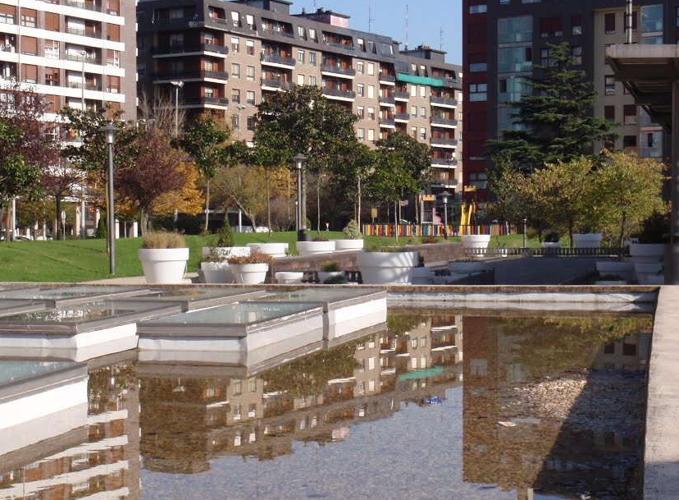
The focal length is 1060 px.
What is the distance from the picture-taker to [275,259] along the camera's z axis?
95.8ft

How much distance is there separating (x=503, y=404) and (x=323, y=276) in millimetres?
16165

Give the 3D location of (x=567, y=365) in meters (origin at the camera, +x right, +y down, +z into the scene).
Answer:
(2.51, 1.27, 11.64)

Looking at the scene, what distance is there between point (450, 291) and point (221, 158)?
3544cm

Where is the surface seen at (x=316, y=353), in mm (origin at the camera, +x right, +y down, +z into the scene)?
(-279, 1277, 13080)

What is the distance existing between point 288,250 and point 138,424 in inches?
1216

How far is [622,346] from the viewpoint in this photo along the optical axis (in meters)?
13.2

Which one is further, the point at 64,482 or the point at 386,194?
the point at 386,194

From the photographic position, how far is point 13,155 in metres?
32.5

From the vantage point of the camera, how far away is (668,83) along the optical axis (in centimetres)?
1732

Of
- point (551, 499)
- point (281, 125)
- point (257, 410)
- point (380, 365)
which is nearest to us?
point (551, 499)

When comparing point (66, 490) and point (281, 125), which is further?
point (281, 125)

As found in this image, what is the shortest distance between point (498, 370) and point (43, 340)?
5.41 m

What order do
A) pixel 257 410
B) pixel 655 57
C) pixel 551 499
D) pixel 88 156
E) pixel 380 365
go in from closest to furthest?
pixel 551 499 < pixel 257 410 < pixel 380 365 < pixel 655 57 < pixel 88 156

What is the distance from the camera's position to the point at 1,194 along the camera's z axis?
3338 centimetres

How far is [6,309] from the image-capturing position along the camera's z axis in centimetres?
1481

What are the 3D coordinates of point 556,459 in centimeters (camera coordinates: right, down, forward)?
(148, 143, 723)

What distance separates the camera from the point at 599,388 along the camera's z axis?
10.0m

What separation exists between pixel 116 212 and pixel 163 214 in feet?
20.8

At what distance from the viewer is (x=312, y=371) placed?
11.5 m

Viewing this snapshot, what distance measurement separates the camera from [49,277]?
30.8 metres

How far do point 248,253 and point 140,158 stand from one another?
1987cm

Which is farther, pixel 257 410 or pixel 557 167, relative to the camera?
pixel 557 167
